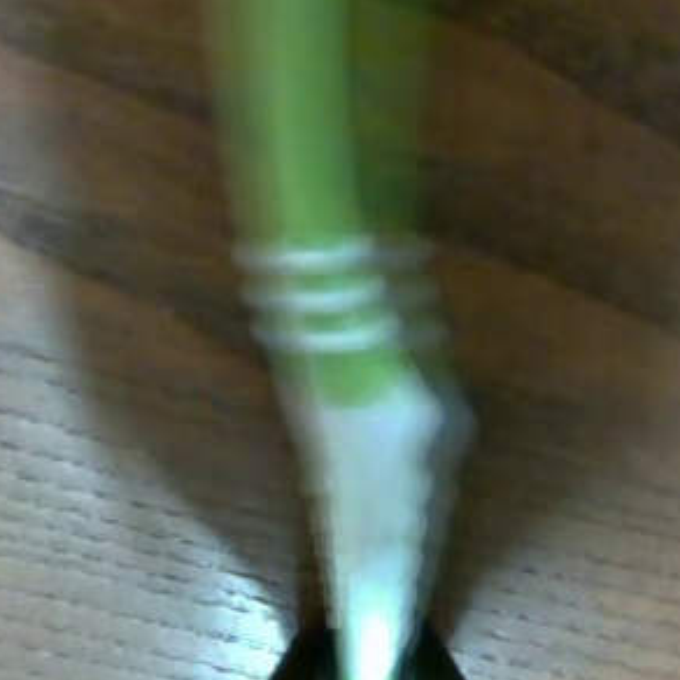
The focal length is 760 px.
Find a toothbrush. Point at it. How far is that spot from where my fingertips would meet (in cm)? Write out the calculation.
Where the fingertips would meet: pixel (340, 664), depth ≈ 9.5 cm
Toothbrush: pixel (320, 105), depth ≈ 6.3 cm
Forward = object depth - fingertip depth = 6.3 - 9.5 = -3.2 cm
Right of the fingertips ≈ -0.1 cm
Down from the fingertips ≈ -5.8 cm
Distance = √(forward² + right² + down²) = √((-3.2)² + (-0.1)² + (-5.8)²) = 6.6 cm
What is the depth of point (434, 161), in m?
0.067
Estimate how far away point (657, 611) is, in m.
0.092
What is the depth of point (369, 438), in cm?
7.8
